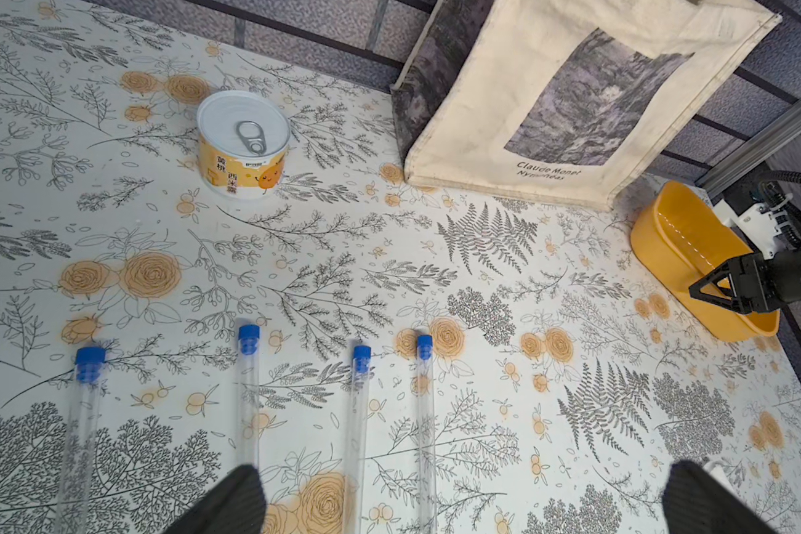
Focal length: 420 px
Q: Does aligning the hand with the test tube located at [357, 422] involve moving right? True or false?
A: false
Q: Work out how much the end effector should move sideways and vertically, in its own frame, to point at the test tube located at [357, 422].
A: 0.086 m left, then 0.193 m down
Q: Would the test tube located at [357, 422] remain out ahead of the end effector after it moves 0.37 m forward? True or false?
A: false
